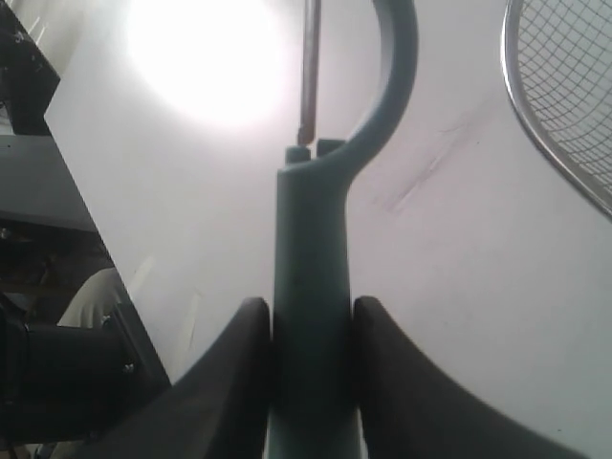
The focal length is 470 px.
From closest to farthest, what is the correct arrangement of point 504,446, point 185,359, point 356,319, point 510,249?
point 504,446
point 356,319
point 510,249
point 185,359

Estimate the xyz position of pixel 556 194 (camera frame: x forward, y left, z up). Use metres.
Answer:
(0.234, -0.123, 0.007)

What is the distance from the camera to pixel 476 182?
0.264 m

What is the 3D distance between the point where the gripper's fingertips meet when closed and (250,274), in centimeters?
25.2

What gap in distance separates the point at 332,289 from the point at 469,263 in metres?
0.169

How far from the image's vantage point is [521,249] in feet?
0.780

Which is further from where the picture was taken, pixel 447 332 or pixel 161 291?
pixel 161 291

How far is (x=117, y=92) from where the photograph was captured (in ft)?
2.205

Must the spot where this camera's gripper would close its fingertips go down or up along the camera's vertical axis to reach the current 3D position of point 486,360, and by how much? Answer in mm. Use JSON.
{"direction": "down", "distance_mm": 40}

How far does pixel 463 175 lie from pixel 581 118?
0.066 m

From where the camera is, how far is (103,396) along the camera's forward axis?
412 millimetres

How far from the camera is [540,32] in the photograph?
0.252 m

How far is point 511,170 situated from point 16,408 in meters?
0.393

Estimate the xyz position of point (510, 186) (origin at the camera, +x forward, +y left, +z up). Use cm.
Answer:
(25.1, -10.8, 1.2)

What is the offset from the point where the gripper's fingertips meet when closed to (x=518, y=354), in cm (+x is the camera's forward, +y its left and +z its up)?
(10.4, -9.9, -3.5)

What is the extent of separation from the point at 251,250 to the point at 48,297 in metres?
1.691

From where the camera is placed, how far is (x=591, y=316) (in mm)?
209

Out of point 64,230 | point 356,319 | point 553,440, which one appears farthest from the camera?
point 64,230

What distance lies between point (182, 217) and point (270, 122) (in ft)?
0.433

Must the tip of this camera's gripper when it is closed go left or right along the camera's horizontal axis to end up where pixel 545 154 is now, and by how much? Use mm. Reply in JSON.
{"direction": "right", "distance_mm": 100}

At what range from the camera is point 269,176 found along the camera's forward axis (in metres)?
0.387

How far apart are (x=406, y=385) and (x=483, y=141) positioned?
21.9 cm

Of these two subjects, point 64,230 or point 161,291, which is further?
point 64,230

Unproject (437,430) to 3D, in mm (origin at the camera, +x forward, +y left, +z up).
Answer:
(65, -18, -30)

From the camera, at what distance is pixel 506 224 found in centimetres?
24.6

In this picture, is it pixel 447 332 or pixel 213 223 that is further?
pixel 213 223

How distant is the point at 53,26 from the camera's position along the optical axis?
103.5 centimetres
